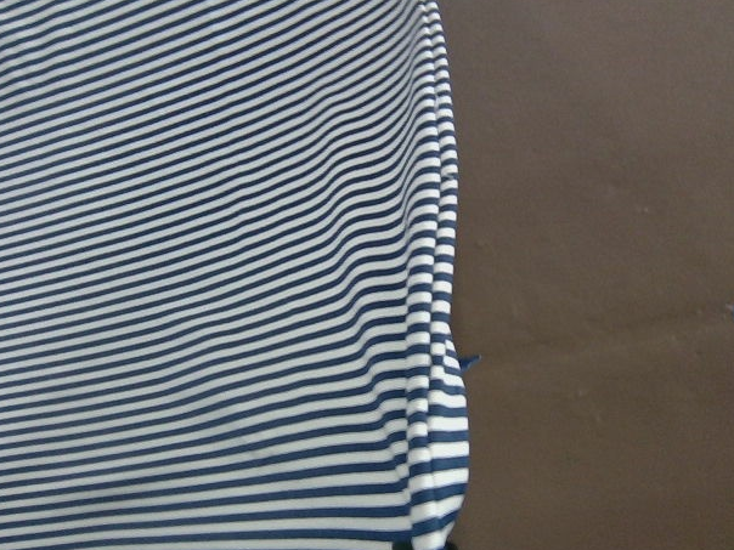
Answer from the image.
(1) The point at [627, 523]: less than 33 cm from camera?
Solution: Yes.
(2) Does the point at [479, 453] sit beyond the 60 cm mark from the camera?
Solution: No.
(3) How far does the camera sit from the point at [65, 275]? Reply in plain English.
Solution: About 29 cm from the camera.
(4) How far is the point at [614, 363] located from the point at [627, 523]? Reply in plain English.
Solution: ~7 cm
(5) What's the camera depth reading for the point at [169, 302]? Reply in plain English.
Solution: The depth is 26 cm.
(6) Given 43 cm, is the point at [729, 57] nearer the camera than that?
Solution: Yes.
